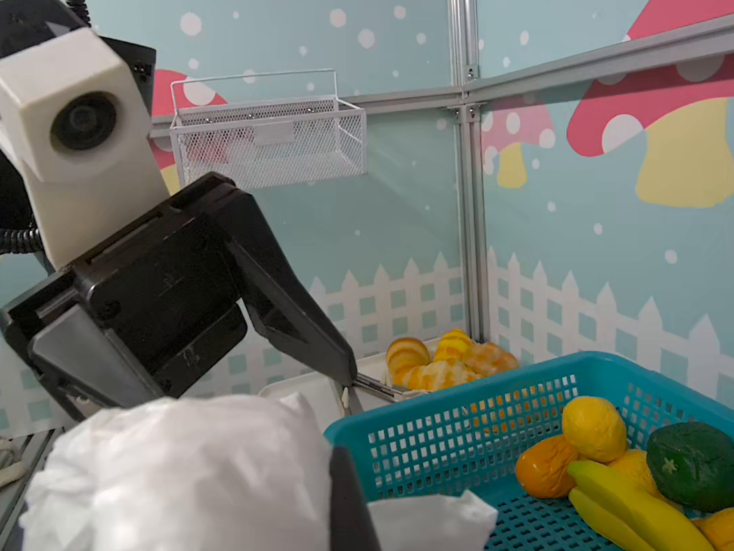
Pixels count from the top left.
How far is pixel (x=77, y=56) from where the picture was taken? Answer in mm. The depth is 110 mm.
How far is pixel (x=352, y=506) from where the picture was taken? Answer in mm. The depth is 73 mm.
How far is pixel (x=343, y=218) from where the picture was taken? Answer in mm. The depth is 779 mm.
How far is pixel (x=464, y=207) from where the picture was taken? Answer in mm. The depth is 838 mm.
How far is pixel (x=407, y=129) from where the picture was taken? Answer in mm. The depth is 782 mm.
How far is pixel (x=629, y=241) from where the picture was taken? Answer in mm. The depth is 582 mm.
